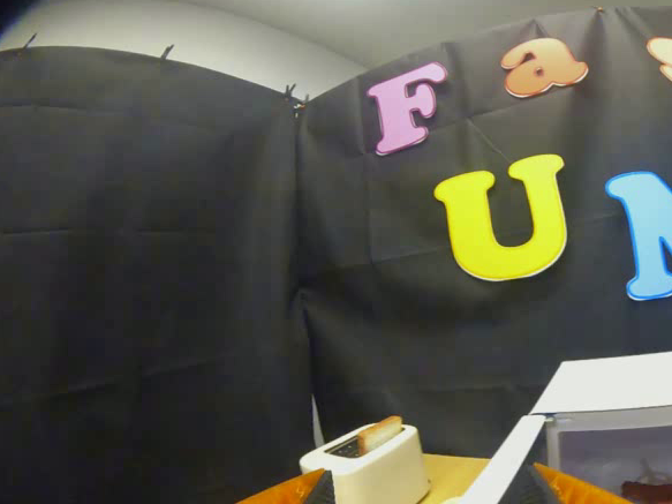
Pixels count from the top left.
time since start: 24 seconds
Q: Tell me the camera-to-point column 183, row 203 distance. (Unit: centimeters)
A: 87.7 cm
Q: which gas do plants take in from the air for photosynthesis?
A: carbon dioxide
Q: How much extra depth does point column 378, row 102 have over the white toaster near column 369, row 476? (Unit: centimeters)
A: 63.1 cm
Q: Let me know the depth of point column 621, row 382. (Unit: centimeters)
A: 31.8 cm
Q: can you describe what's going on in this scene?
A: black cloth hangs around a corner, with big colorful cutout letters stuck on the right side. below it there's a small cream-colored appliance on a wooden surface, next to a white box-like object. orange gripper tips poke in along the bottom edge.
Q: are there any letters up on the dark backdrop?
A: yes, there are
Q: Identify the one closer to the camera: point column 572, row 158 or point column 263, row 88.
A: Point column 572, row 158
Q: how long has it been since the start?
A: 24 seconds
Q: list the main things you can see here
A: black cloth, colorful letters, toaster with bread, white box-like object, orange gripper tips
